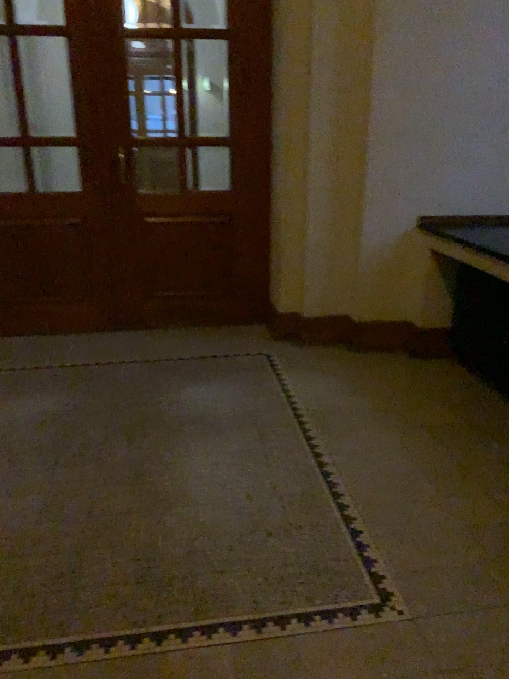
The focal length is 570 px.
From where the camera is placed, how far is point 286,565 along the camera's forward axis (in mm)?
2080

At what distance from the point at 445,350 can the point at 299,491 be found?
191 cm

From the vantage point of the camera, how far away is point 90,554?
2.13 meters

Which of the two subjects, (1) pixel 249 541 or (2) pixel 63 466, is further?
(2) pixel 63 466

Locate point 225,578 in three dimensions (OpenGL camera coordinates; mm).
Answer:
(-100, -876, -2018)

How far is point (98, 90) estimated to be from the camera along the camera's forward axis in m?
3.92

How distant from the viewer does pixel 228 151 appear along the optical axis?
13.8ft

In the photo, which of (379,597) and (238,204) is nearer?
(379,597)

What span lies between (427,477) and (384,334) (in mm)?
1607

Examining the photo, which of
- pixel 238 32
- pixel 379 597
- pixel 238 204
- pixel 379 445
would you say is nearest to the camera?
pixel 379 597

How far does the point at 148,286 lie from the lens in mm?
4453

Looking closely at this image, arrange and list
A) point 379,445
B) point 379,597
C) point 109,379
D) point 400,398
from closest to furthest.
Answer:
point 379,597 → point 379,445 → point 400,398 → point 109,379

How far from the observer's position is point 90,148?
4035mm

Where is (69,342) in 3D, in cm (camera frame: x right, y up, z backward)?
(-140, -8, -430)

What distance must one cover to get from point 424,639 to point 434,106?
3046 millimetres

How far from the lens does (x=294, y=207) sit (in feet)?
13.1

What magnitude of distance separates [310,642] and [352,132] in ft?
9.90

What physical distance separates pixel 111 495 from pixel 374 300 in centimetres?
234

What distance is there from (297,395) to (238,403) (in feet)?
1.19

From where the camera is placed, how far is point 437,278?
12.7 feet

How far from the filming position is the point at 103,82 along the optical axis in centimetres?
391

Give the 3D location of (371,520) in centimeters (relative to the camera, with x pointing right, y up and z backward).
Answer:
(48, -77, -232)

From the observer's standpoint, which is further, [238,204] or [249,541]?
[238,204]
